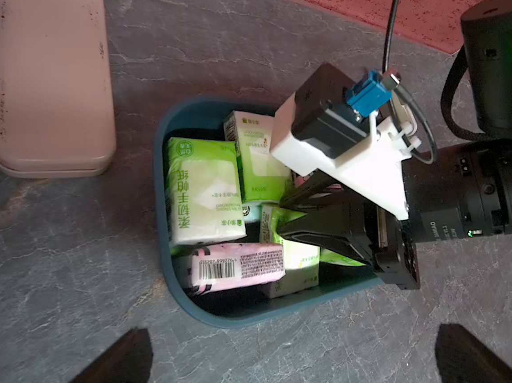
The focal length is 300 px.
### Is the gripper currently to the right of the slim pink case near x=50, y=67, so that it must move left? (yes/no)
Yes.

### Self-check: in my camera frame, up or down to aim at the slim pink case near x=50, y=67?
Up.

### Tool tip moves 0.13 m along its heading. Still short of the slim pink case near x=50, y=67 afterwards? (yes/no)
Yes.

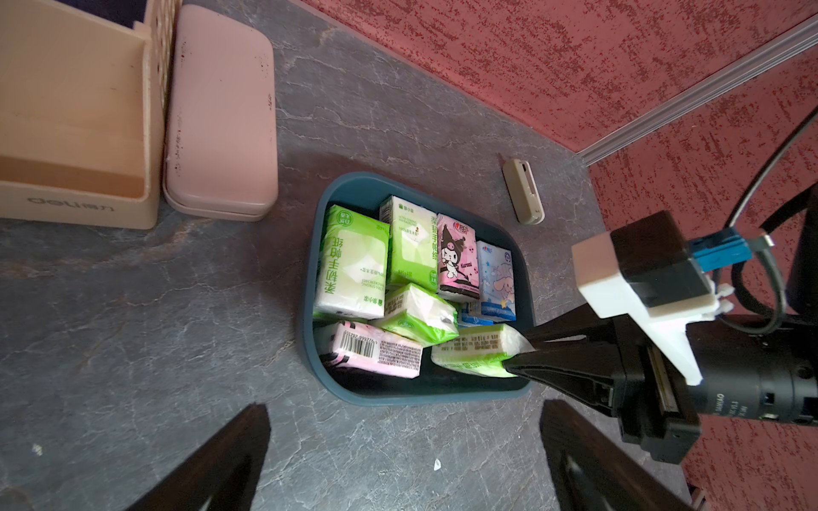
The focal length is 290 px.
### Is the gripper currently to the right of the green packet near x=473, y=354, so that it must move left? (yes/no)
No.

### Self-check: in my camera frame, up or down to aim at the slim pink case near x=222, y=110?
Up.

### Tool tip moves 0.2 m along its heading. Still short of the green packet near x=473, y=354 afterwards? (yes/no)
No.

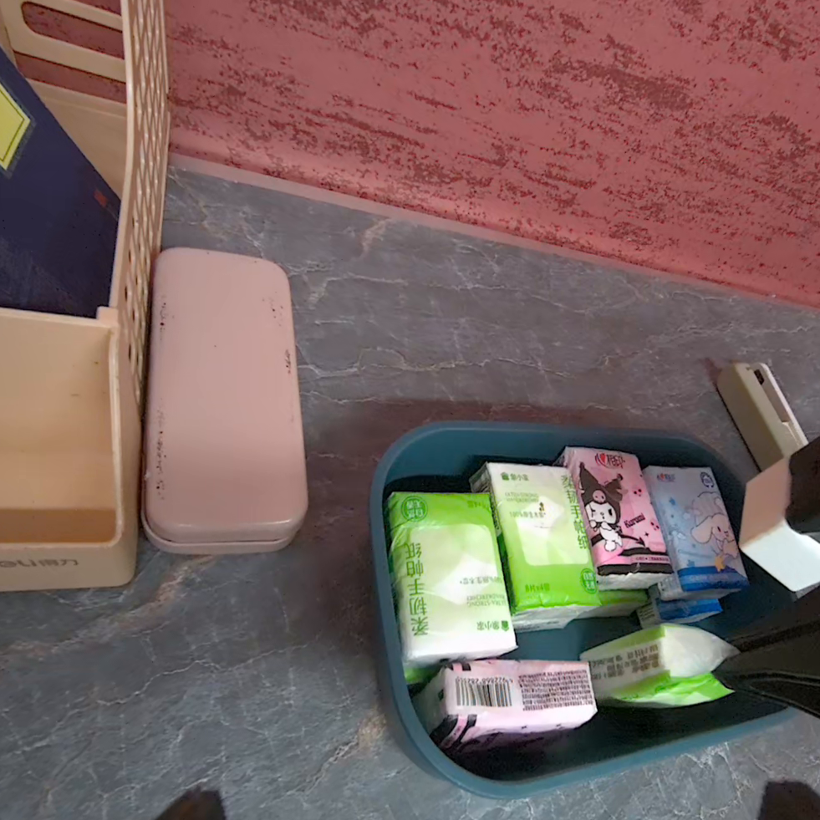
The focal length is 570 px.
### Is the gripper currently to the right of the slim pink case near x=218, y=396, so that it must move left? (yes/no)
Yes.

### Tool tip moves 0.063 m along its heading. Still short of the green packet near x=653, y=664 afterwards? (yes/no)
Yes.

